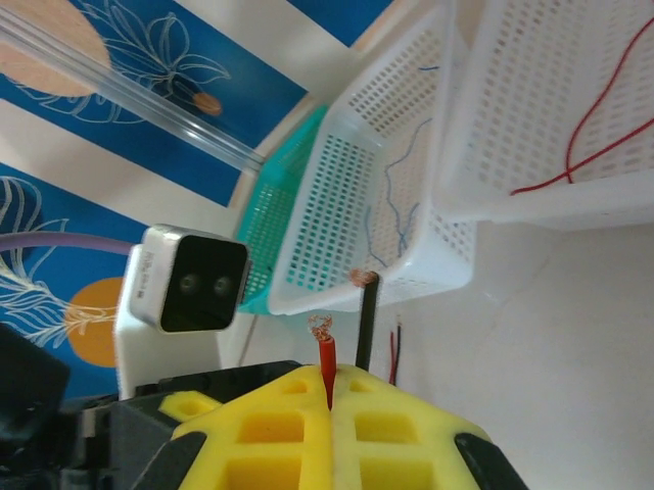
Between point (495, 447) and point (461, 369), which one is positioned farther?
point (461, 369)

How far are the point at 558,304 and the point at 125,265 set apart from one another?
714 millimetres

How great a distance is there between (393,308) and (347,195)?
0.650ft

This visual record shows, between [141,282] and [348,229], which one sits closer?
[141,282]

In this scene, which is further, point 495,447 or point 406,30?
point 406,30

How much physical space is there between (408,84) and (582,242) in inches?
12.97

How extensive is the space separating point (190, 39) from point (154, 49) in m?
0.09

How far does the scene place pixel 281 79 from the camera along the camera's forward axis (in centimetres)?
69.1

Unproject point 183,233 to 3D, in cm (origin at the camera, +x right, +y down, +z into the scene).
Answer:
(-5.7, -0.5, 16.3)

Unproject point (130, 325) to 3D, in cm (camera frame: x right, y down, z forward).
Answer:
(-8.2, 3.4, 16.8)

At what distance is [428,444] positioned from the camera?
61mm

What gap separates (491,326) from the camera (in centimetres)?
33.6

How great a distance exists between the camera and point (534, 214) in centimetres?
22.1

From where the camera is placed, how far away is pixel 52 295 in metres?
0.68

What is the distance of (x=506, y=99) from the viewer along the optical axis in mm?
329

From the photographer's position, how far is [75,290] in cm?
70.1

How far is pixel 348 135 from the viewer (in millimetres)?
616
